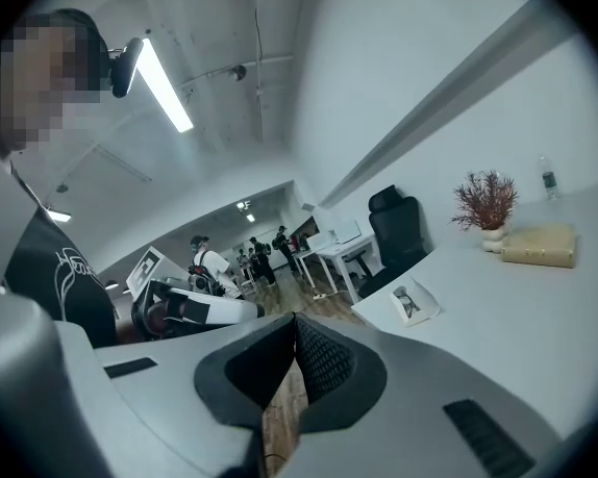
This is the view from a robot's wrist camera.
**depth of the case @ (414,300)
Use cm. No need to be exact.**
38 centimeters from the camera.

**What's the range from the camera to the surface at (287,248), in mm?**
4949 millimeters or so.

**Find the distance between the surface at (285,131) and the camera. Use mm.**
Roughly 2582 millimeters.

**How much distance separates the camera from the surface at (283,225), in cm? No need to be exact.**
Roughly 506 centimeters.

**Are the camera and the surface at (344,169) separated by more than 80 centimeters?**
yep

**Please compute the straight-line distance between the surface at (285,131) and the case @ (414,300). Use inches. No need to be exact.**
~123 inches

